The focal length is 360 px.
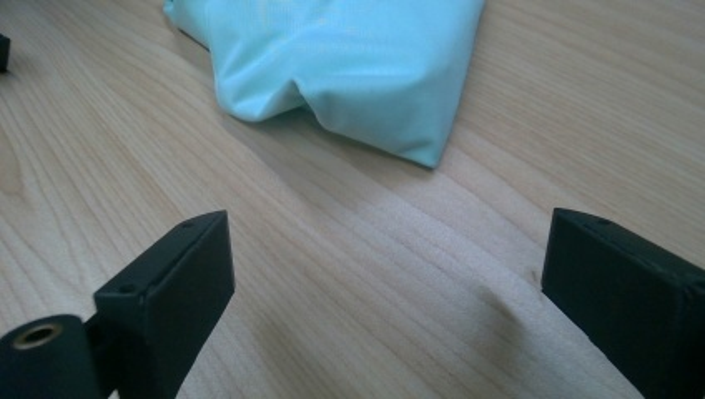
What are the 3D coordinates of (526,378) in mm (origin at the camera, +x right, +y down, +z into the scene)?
(48, 49, 99)

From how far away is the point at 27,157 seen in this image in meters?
0.143

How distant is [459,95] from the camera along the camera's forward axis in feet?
0.452

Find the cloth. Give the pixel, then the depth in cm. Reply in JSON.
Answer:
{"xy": [350, 67], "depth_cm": 12.3}

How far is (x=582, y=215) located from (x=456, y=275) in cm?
4.3

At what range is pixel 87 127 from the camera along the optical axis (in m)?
0.151

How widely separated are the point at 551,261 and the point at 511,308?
0.091ft

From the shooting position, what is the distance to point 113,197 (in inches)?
5.22

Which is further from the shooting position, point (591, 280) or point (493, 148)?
point (493, 148)

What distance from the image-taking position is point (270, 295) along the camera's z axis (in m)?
0.113

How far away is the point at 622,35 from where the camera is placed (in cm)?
17.1

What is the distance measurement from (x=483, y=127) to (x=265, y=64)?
0.089m

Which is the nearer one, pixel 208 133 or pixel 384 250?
pixel 384 250

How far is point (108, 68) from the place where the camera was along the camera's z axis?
0.554 feet

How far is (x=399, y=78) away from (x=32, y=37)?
0.194m

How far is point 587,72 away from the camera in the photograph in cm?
15.8

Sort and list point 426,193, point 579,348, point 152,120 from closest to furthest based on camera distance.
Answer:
point 579,348, point 426,193, point 152,120

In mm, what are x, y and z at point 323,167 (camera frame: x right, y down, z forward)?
(-10, -13, 136)
